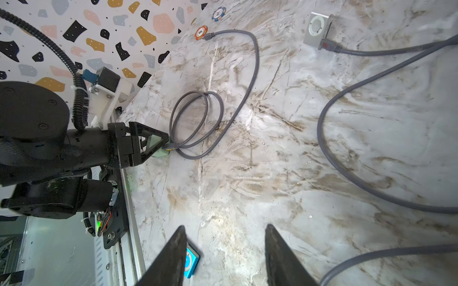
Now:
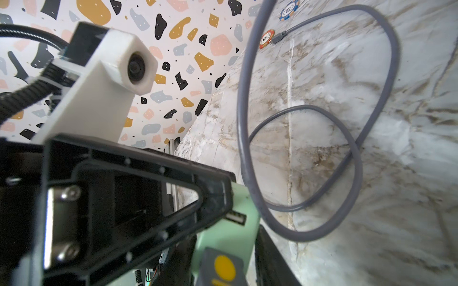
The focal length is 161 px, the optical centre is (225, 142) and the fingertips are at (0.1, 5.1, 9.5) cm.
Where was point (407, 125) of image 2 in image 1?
[252, 112]
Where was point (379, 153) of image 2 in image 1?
[240, 125]
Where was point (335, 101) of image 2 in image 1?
[230, 94]
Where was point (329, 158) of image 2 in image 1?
[222, 127]
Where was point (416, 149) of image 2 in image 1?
[252, 123]
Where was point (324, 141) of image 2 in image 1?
[221, 117]
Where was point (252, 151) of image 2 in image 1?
[183, 122]
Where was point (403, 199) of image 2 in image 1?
[243, 145]
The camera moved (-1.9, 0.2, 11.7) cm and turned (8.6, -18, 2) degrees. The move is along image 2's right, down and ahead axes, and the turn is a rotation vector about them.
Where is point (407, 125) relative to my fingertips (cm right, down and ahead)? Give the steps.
Same point in image 1: (252, 112)
Lens distortion: small
Without the rotation = (252, 112) rotated by (-8.6, 18, -2) degrees = (307, 133)
Shift in x = 307 - 407 = -100 px
Pixels from centre = 307 - 225 = 82 px
Depth = (focal length * move right - pixels from centre * move ahead) / shift = (161 * (-1.9) - 82 * 11.7) / (-100) = (-305.9 - 959.4) / (-100) = -1265.3 / (-100) = 12.7 cm
Right of the camera = (x - centre x) * depth / focal length = (407 - 225) * 12.7 / 161 = 14.4 cm
Down from the camera = (y - centre y) * depth / focal length = (125 - 142) * 12.7 / 161 = -1.3 cm
From the fingertips = (right, down, depth) - fingertips = (14.4, -1.3, 12.7) - (0.1, 5.1, 9.5) = (14.3, -6.4, 3.2) cm
If I closed now, would that point be between the fingertips? no
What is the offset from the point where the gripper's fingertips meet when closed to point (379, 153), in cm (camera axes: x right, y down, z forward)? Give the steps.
Same point in image 1: (240, 125)
Lens distortion: small
Without the rotation = (240, 125) rotated by (-8.6, 18, -2) degrees = (294, 148)
Shift in x = 294 - 379 = -85 px
Pixels from centre = 294 - 225 = 69 px
Depth = (focal length * move right - pixels from centre * move ahead) / shift = (161 * (-1.9) - 69 * 11.7) / (-85) = (-305.9 - 807.3) / (-85) = -1113.2 / (-85) = 13.1 cm
Right of the camera = (x - centre x) * depth / focal length = (379 - 225) * 13.1 / 161 = 12.5 cm
Down from the camera = (y - centre y) * depth / focal length = (153 - 142) * 13.1 / 161 = 0.9 cm
From the fingertips = (right, down, depth) - fingertips = (12.5, 0.9, 13.1) - (0.1, 5.1, 9.5) = (12.4, -4.2, 3.6) cm
If I closed now, would that point be between the fingertips? no
